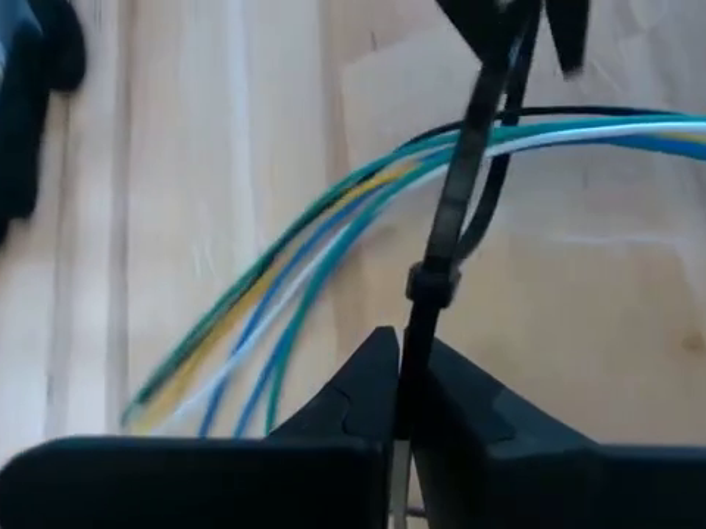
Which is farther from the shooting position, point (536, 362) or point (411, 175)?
point (411, 175)

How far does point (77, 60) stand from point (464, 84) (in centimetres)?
22.8

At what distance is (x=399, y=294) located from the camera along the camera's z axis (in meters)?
0.152

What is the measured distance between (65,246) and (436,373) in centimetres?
23.2

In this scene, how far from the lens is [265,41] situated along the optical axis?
20.4 cm

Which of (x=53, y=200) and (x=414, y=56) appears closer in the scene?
(x=414, y=56)

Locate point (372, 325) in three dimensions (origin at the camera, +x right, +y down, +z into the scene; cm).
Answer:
(0.6, 2.0, 15.4)

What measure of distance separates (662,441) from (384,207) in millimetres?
101

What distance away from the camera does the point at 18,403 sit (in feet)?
0.776

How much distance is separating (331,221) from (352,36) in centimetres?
7.4

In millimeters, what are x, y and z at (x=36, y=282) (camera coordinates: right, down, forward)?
(-167, 10, 250)

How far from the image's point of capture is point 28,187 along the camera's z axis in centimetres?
26.5

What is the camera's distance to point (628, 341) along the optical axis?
0.391 feet

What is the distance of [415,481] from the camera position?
0.445 ft

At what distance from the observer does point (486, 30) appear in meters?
0.093

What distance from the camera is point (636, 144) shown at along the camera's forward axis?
0.127 m

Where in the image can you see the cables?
[315,237]

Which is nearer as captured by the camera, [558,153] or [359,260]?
[558,153]
